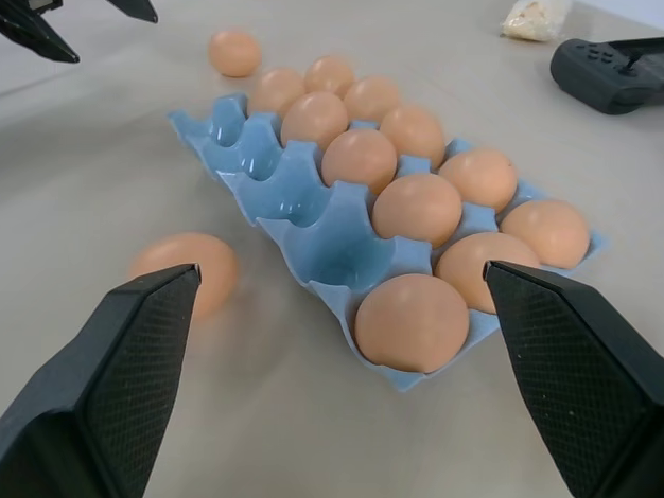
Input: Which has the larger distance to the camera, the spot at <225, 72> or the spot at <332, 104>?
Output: The spot at <225, 72>
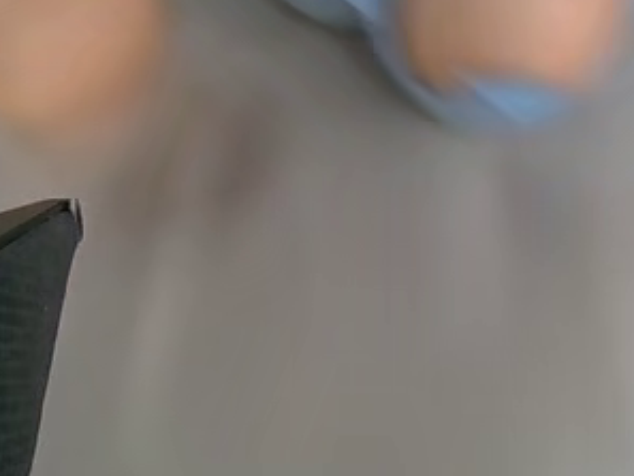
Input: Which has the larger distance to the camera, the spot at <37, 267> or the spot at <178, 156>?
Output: The spot at <178, 156>
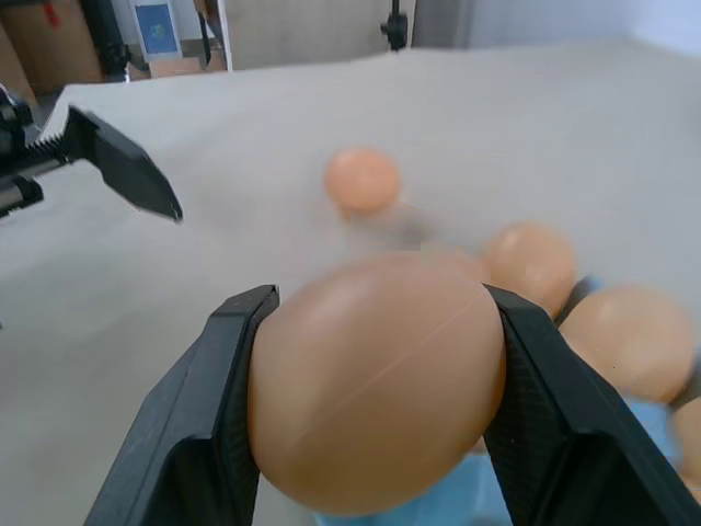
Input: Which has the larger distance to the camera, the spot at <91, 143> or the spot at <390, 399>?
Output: The spot at <91, 143>
